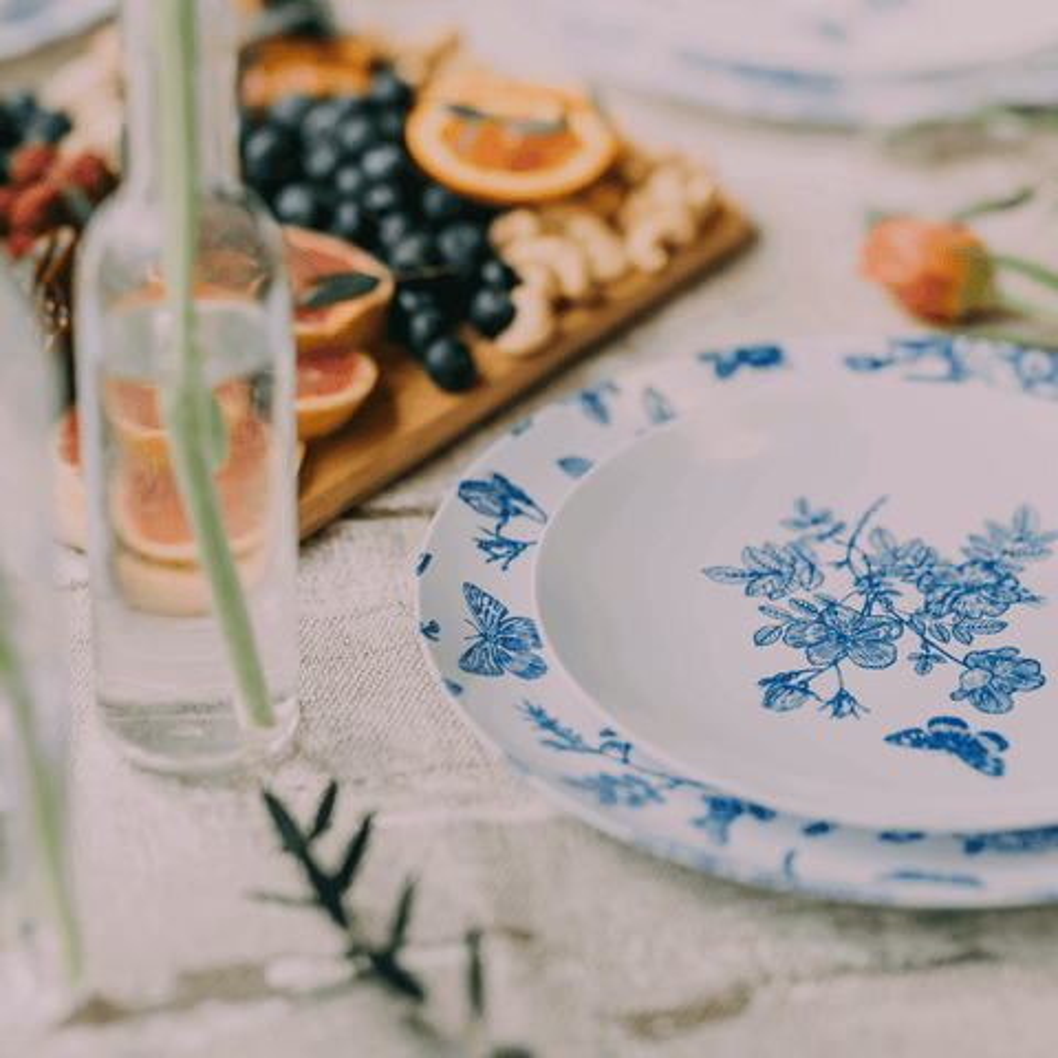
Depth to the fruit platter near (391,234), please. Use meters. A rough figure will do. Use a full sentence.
The camera is separated from the fruit platter near (391,234) by 0.65 meters.
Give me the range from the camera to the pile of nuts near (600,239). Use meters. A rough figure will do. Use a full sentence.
The camera is separated from the pile of nuts near (600,239) by 0.67 meters.
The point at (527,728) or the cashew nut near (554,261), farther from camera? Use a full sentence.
Given the point at (527,728) and the cashew nut near (554,261), the farther one from the lens is the cashew nut near (554,261).
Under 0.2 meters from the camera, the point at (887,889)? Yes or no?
no
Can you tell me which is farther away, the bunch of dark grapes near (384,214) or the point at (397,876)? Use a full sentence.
Of the bunch of dark grapes near (384,214) and the point at (397,876), the more distant from the viewpoint is the bunch of dark grapes near (384,214).
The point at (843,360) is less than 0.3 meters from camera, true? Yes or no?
no
